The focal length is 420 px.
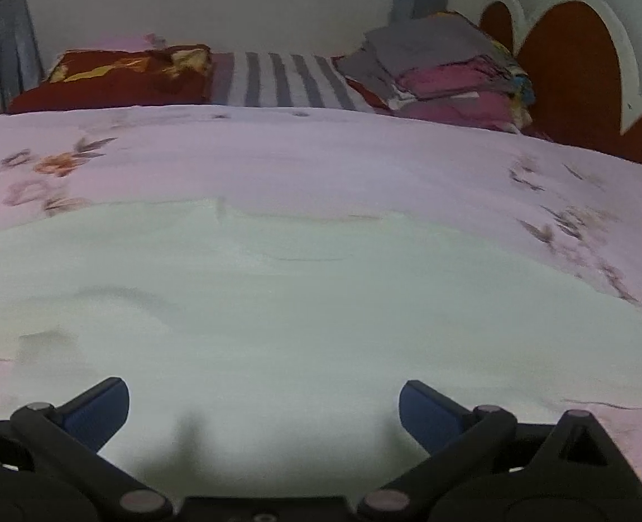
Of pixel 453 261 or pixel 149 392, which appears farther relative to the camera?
pixel 453 261

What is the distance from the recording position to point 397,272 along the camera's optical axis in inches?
12.42

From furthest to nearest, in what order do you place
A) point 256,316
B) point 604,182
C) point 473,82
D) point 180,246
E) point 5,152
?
point 473,82, point 604,182, point 5,152, point 180,246, point 256,316

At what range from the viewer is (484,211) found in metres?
0.415

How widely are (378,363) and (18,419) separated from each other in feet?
0.682

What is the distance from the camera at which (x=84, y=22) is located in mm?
1423

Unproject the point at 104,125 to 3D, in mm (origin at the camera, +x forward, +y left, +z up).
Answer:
(436, 256, 169)

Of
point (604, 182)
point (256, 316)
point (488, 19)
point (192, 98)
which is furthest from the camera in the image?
point (488, 19)

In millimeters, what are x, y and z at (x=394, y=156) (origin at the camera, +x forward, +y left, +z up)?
(466, -87, 121)

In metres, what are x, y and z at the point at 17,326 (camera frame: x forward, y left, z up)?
(0.223, 0.202, -0.042)

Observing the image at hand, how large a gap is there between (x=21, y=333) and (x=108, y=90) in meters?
1.040

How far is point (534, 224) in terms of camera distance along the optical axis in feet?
1.387

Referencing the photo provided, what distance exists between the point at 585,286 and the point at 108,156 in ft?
1.668

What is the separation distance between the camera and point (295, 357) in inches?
9.65

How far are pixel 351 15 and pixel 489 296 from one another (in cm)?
177.6

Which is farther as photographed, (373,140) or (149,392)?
(373,140)

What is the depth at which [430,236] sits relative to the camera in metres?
0.358

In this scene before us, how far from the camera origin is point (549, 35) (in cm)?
123.7

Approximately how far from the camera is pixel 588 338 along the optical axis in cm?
29.9

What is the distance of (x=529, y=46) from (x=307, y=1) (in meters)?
0.962

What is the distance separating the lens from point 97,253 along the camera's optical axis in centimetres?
28.4

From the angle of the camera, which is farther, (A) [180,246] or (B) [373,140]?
(B) [373,140]

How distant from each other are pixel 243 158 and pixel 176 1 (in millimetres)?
1586
